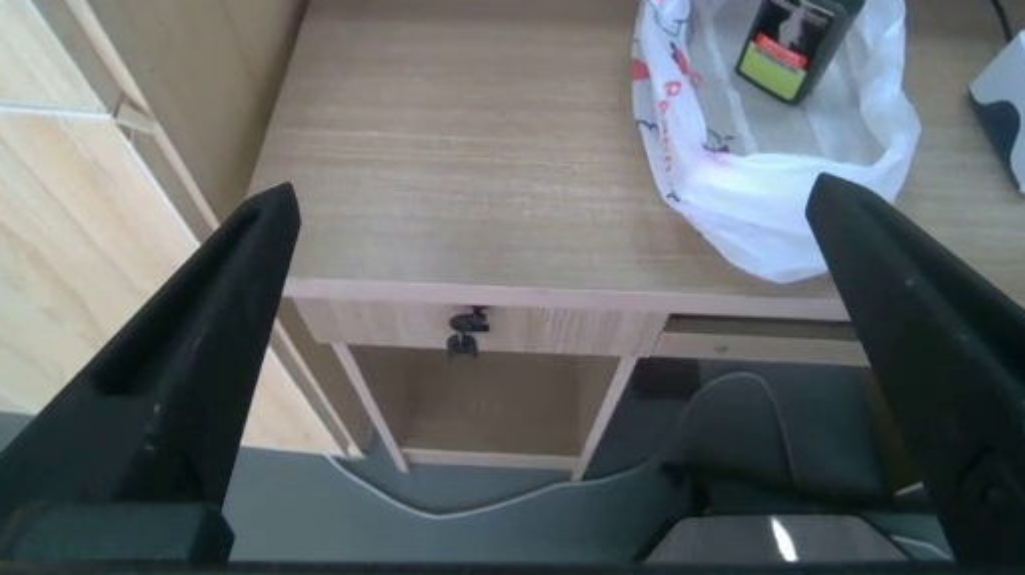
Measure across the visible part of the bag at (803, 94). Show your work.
Real size ≈ 20.3 cm
Edges: (635, 116), (901, 82)
Apparent size = √((901 − 635)² + (116 − 82)²) = 268 px
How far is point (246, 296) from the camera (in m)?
0.10
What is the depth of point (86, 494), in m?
0.07
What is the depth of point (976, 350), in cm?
8.5
